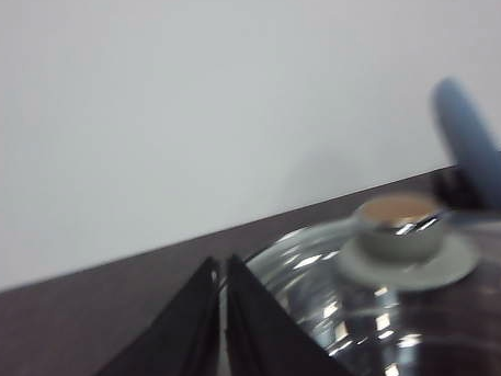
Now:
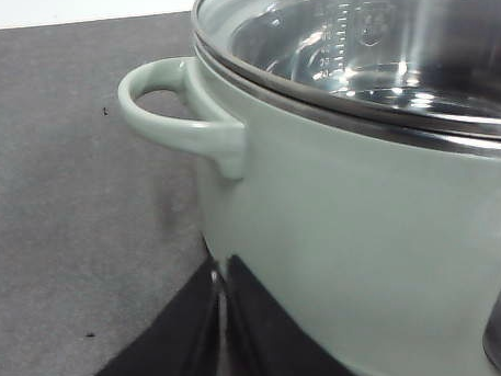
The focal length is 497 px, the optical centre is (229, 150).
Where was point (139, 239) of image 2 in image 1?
out of view
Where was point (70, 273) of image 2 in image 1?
out of view
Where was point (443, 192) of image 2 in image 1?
out of view
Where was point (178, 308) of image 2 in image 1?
on the gripper
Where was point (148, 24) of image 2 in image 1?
[158, 258]
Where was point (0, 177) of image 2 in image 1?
out of view
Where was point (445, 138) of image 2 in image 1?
out of view
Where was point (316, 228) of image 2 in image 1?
out of view
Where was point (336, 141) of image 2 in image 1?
out of view
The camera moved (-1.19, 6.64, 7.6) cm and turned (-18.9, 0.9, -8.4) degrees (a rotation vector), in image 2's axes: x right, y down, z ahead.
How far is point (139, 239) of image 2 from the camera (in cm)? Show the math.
Same point in image 1: out of view, so can't triangulate
Depth ~ 31.5 cm
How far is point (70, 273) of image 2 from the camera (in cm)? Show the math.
Same point in image 1: out of view, so can't triangulate
Depth ~ 29.4 cm
